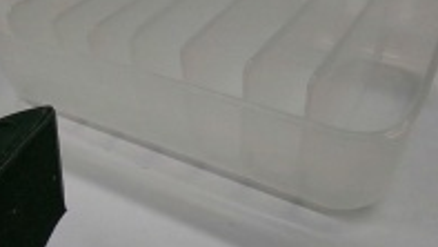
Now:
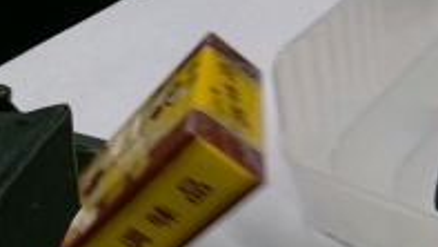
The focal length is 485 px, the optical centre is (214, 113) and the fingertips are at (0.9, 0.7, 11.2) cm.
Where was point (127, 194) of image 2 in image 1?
out of view
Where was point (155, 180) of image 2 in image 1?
out of view
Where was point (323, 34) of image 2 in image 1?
out of view
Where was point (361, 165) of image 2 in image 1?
[35, 19]
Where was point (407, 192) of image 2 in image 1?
[67, 33]
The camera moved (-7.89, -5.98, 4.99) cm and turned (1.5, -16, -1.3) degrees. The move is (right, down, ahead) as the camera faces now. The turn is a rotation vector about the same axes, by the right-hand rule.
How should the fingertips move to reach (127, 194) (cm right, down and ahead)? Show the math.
In image 1: out of view, so can't triangulate
Estimated depth ≈ 11.7 cm
Right of the camera = (x - centre x) × depth / focal length = (127 - 214) × 11.7 / 485 = -2.1 cm
Down from the camera = (y - centre y) × depth / focal length = (194 - 113) × 11.7 / 485 = 2.0 cm
Offset = (right, down, depth) - fingertips = (-2.1, 2.0, 11.7) - (0.9, 0.7, 11.2) = (-3.0, 1.3, 0.5) cm
Between the fingers? maybe
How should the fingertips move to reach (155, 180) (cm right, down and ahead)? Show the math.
In image 1: out of view, so can't triangulate
Estimated depth ≈ 11.3 cm
Right of the camera = (x - centre x) × depth / focal length = (155 - 214) × 11.3 / 485 = -1.4 cm
Down from the camera = (y - centre y) × depth / focal length = (180 - 113) × 11.3 / 485 = 1.6 cm
Offset = (right, down, depth) - fingertips = (-1.4, 1.6, 11.3) - (0.9, 0.7, 11.2) = (-2.3, 0.9, 0.1) cm
Between the fingers? maybe
